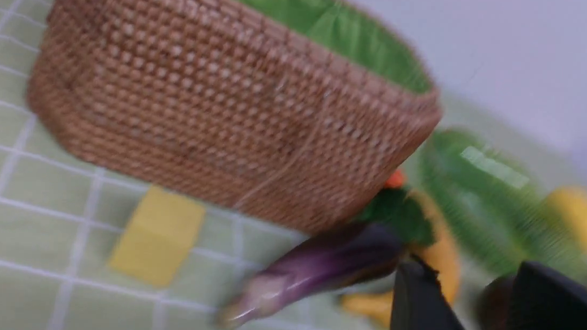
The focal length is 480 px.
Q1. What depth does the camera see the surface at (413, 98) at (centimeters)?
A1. I'd say 30.6 cm.

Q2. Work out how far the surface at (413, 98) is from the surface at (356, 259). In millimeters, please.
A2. About 113 mm.

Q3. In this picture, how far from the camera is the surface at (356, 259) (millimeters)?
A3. Depth: 327 mm.

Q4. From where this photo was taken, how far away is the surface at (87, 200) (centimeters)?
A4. Close to 27.5 cm.

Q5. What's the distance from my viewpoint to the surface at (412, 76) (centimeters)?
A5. It's about 36.3 cm away.

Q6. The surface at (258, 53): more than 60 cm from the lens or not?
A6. No

